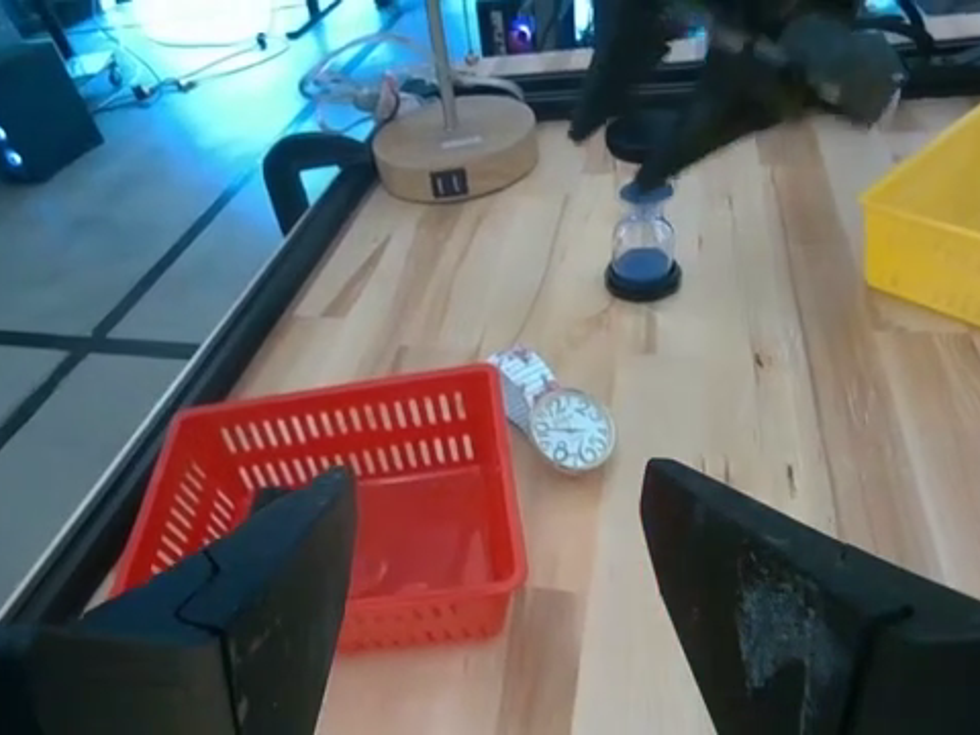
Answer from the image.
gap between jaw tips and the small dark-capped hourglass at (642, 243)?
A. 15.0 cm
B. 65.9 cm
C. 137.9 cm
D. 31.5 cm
D
